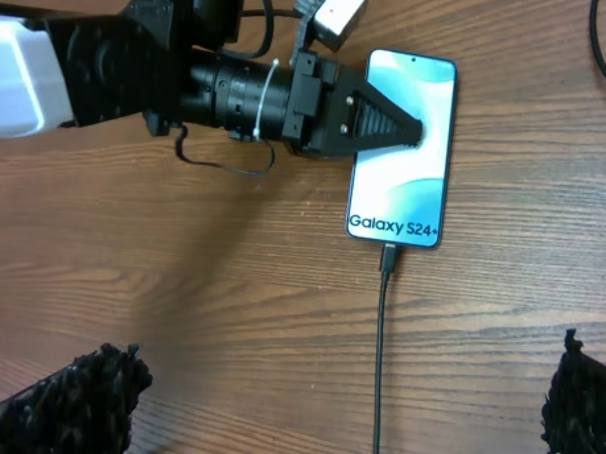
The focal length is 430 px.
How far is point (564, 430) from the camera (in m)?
0.091
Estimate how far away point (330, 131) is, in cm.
31.0
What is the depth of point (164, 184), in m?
0.500
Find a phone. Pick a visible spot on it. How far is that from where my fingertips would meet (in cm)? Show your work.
Where the fingertips would meet: pixel (347, 372), depth ≈ 9.5 cm
Phone: pixel (398, 188), depth ≈ 34.8 cm
Forward = object depth − fingertip depth = 34.8 − 9.5 = 25.3 cm
Right of the fingertips ≈ 4.0 cm
Down from the fingertips ≈ -5.6 cm
Distance = √(forward² + right² + down²) = √(25.3² + 4.0² + (-5.6)²) = 26.2 cm
